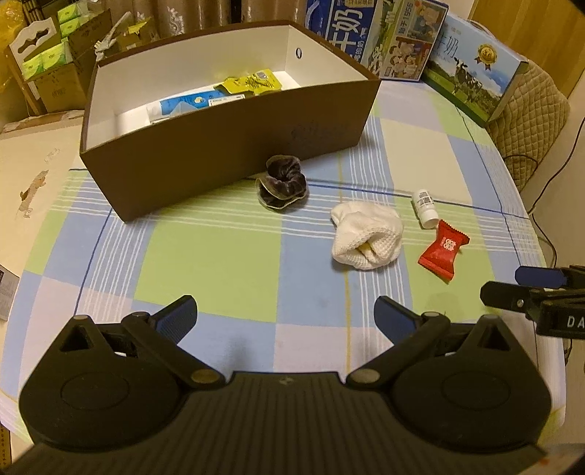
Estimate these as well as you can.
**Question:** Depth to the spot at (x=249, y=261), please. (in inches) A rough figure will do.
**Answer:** It's about 11 inches away.

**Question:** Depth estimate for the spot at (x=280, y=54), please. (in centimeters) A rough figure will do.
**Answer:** The camera is 44 centimeters from the spot at (x=280, y=54).

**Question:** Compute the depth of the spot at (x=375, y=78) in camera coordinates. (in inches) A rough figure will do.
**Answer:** That's 11 inches.

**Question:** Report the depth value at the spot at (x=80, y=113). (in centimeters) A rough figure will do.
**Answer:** About 81 centimeters.

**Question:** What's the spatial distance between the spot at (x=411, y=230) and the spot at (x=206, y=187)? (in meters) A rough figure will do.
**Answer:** That's roughly 0.26 meters.

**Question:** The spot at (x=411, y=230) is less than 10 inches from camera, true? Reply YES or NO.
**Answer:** NO

